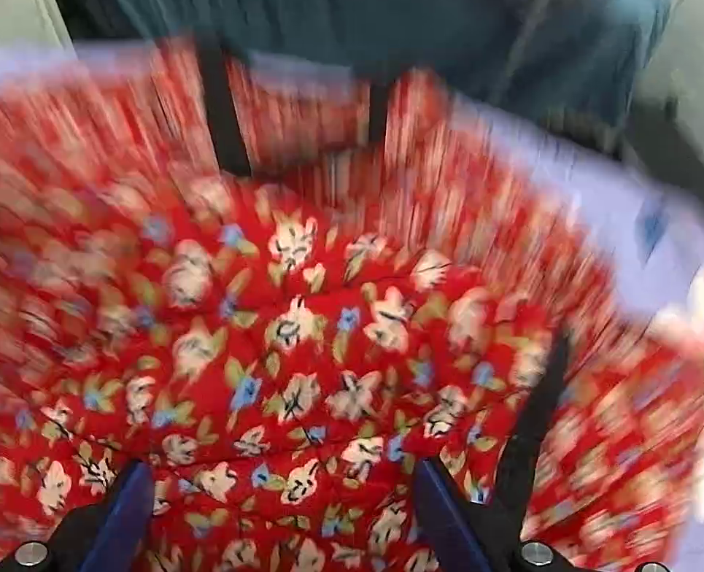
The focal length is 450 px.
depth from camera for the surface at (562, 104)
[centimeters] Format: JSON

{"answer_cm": 54.4}

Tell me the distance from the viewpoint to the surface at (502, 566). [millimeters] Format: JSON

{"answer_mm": 66}

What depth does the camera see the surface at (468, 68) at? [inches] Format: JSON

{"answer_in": 22.3}

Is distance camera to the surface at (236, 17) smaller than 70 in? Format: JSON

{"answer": true}

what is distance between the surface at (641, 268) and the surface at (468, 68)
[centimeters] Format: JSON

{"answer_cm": 42.1}

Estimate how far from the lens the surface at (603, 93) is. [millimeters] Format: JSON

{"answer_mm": 519}

